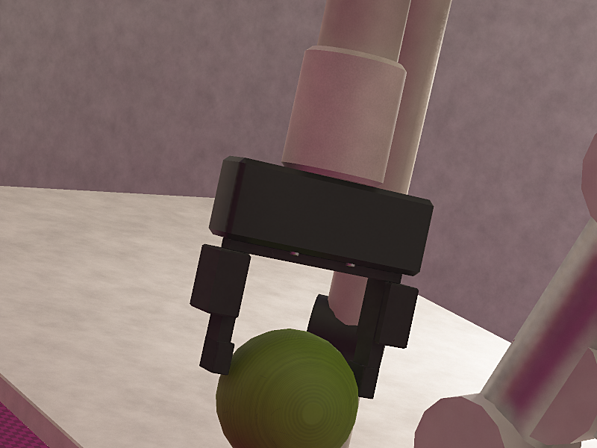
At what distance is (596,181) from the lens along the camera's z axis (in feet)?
3.493

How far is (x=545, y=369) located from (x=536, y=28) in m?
3.155

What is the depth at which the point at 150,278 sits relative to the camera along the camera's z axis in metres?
2.002

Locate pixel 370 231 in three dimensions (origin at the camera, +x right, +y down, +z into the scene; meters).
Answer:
(0.040, 0.004, 0.788)

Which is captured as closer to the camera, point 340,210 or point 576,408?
point 340,210

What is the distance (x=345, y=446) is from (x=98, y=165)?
3.967m

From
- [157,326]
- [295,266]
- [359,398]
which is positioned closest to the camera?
[359,398]

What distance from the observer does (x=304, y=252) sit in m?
0.776

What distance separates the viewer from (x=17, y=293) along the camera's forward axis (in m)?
1.808

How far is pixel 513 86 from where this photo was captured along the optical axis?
4.213m

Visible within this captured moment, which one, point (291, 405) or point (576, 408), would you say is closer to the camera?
point (291, 405)

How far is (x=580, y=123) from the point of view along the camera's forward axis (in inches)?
161.67

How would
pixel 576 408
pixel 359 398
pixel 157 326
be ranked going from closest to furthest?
pixel 576 408
pixel 359 398
pixel 157 326

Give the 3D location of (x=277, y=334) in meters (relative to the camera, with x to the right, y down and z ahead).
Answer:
(-0.011, 0.060, 0.778)

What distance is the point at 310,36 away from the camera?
458.3 cm

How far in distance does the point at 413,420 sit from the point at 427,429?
47.8cm

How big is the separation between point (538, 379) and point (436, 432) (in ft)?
0.338

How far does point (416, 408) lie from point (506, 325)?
8.601 feet

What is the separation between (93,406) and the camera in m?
1.489

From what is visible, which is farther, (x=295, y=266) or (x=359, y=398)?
(x=295, y=266)

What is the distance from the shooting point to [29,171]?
5.285 metres

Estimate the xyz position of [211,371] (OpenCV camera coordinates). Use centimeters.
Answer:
(-4.6, 7.9, 76.6)

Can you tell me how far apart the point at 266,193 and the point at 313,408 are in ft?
0.383
